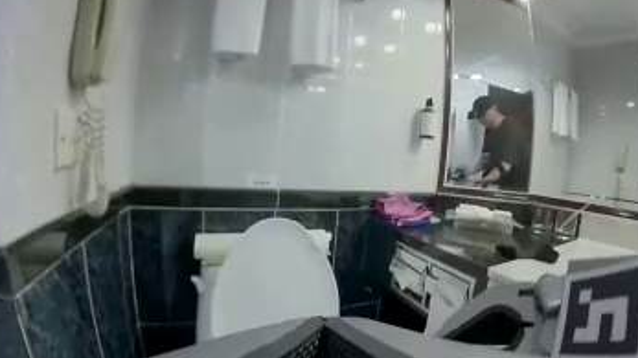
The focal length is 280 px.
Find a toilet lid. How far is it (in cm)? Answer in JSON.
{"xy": [274, 278], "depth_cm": 71.4}
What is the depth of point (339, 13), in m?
0.92
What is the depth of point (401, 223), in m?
0.92
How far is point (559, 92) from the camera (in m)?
1.50
